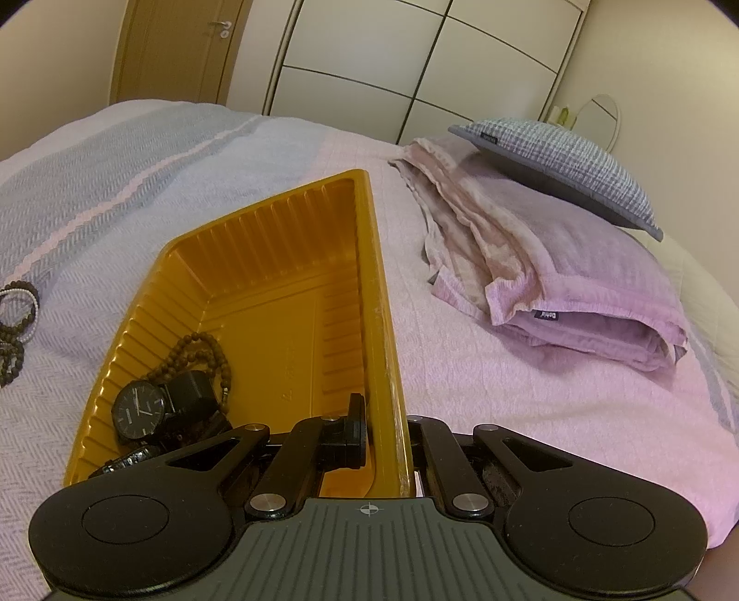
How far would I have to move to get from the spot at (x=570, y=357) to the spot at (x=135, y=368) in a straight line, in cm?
50.1 centimeters
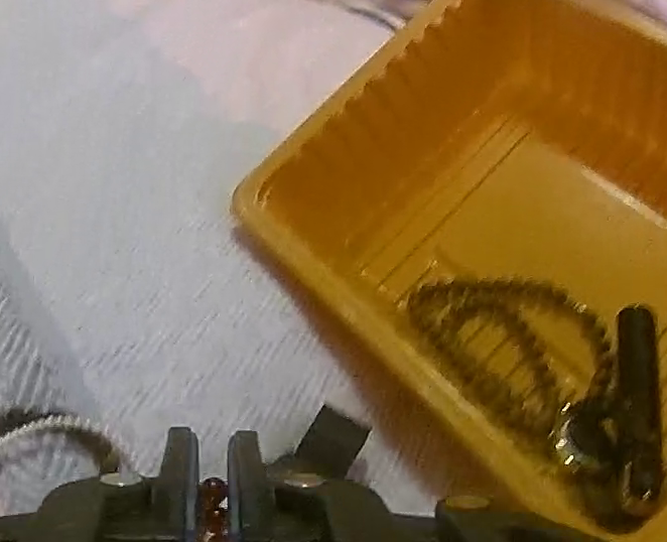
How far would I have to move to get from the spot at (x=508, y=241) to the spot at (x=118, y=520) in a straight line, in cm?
30.9 centimeters
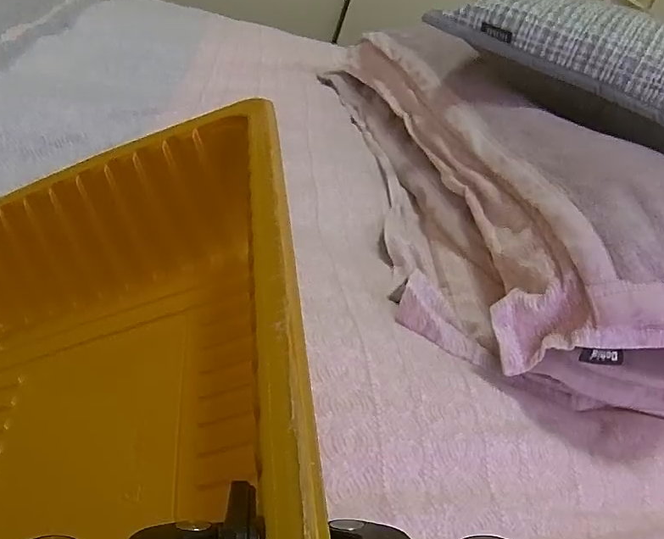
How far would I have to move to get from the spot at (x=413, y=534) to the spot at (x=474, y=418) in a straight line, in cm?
9.9 centimeters
